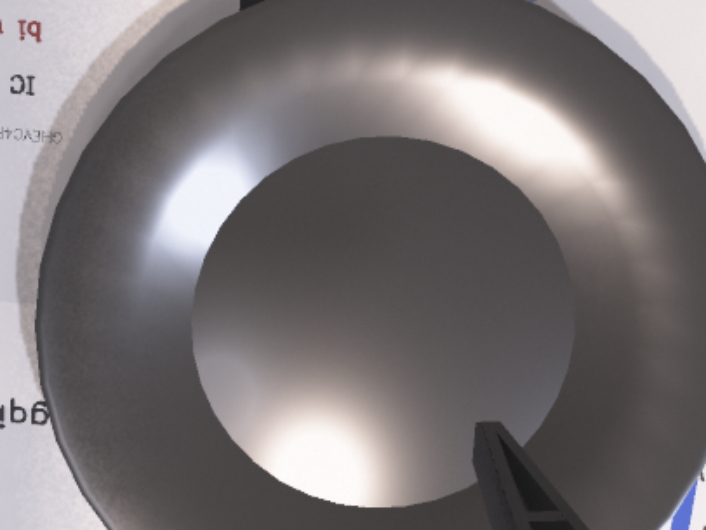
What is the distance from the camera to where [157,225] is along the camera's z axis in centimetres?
27.7

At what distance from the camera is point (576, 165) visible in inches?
11.14

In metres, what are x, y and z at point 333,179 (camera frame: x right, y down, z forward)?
(-0.007, -0.027, 0.285)

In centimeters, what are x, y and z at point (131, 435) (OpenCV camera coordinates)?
(-7.2, 5.5, 28.7)

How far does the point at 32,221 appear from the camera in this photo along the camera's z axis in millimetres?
285

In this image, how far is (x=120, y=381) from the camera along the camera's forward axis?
0.284 metres

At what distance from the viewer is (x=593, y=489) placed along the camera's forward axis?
302 mm

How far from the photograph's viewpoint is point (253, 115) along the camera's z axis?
0.895 ft

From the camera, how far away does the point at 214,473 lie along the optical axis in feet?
0.974

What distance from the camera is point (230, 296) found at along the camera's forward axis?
0.951 ft

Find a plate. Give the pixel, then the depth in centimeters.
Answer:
(381, 308), 29.4 centimeters
